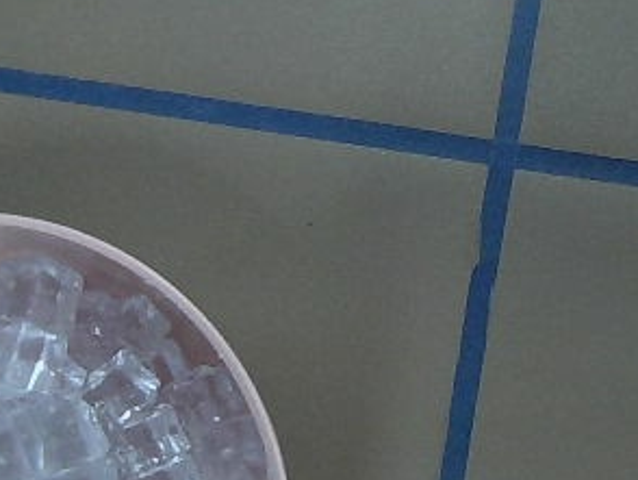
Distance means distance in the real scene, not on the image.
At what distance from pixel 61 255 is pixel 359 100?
0.436ft

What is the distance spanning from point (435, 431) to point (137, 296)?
4.89 inches

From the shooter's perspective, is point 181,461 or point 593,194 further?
point 593,194

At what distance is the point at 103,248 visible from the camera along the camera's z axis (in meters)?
0.312

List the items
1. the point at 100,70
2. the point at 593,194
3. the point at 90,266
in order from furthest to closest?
the point at 100,70, the point at 593,194, the point at 90,266

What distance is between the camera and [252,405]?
30.1cm

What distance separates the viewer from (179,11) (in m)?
0.422

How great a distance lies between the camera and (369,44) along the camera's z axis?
40.8 centimetres

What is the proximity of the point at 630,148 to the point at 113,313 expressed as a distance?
0.205 meters

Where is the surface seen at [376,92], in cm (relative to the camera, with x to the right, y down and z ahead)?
(2.3, -5.9, 40.6)

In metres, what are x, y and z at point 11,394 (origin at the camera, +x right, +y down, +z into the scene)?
(-0.101, 0.052, 0.350)

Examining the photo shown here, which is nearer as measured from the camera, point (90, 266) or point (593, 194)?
point (90, 266)

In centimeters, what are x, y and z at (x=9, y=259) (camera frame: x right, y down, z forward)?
(-10.2, 0.7, 35.3)

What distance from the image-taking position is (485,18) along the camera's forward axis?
0.402 metres

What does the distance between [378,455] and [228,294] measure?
87 mm

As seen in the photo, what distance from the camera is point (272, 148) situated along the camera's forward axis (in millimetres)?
410

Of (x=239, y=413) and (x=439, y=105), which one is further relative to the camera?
(x=439, y=105)

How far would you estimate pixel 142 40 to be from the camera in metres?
0.423

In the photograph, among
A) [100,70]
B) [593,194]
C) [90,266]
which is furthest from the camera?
[100,70]

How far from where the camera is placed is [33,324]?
0.355m

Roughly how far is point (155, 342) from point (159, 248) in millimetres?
63

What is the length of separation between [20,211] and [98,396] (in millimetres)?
105

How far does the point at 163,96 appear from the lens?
420 millimetres
